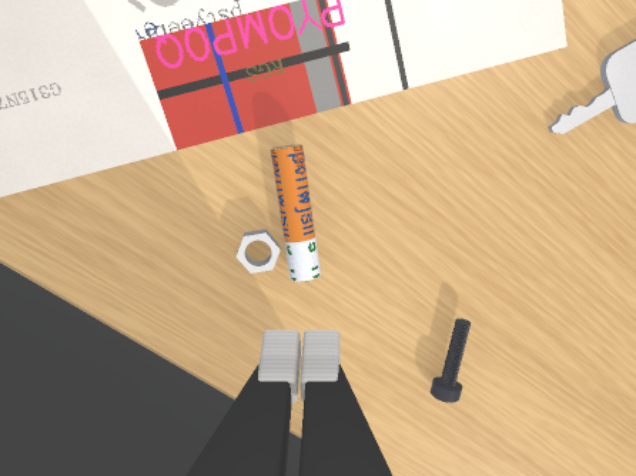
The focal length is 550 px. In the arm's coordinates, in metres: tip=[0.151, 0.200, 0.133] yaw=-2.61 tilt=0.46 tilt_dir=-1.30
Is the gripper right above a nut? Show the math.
Nut: at (258, 264)
Going straight down, the gripper lands at: (294, 278)
Error right in the picture: about -0.011 m
Error up in the picture: about 0.004 m
Picture right, in the arm's axes = (cos(yaw), sin(yaw)) = (cos(-2.61), sin(-2.61)) = (-0.862, -0.507)
Picture up, in the arm's axes = (-sin(yaw), cos(yaw)) = (0.507, -0.862)
Move = error right * picture right + error up * picture up = -0.011 * (-0.862, -0.507) + 0.004 * (0.507, -0.862) = (0.012, 0.002) m
New position = tip + move = (0.151, 0.200) + (0.012, 0.002) = (0.163, 0.202) m
Length of the move = sqrt(0.012^2 + 0.002^2) = 0.012 m
Lined up (within 0.02 m)? 0.012 < 0.02, so yes
